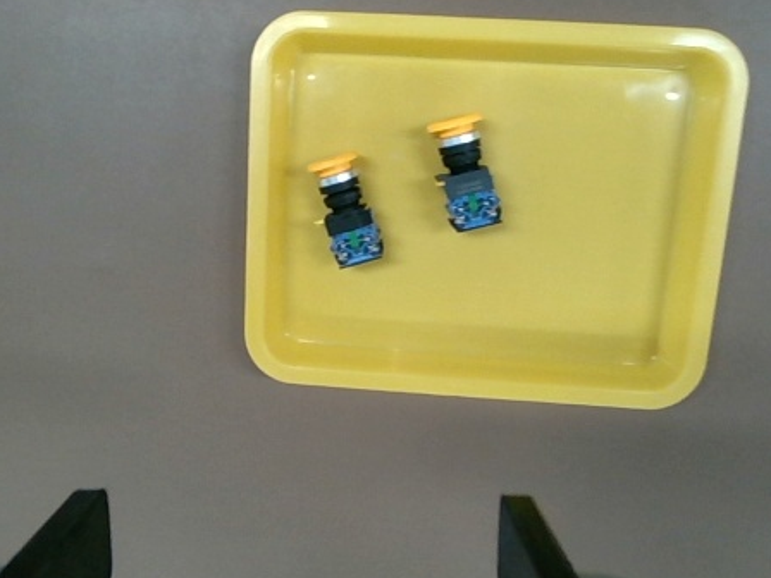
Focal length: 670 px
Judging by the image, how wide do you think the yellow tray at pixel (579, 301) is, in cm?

around 33.2 centimetres

